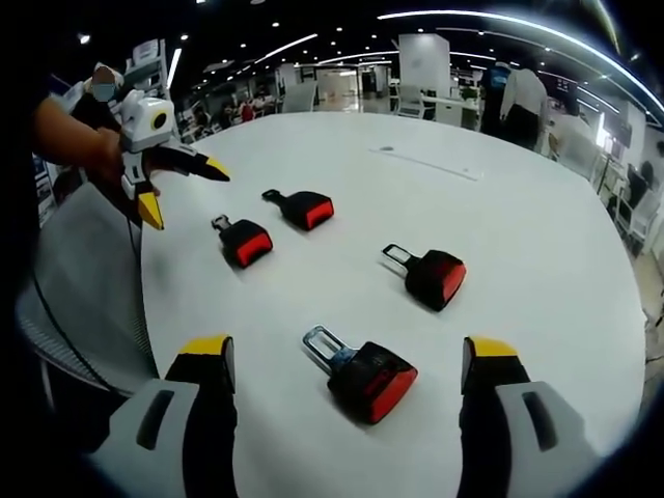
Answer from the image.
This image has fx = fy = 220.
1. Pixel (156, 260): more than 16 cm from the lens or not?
yes
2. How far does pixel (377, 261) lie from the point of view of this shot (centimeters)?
24.7
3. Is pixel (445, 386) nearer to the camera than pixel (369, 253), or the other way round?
pixel (445, 386)
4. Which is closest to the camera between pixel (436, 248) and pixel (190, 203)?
pixel (436, 248)
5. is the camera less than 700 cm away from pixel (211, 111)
yes
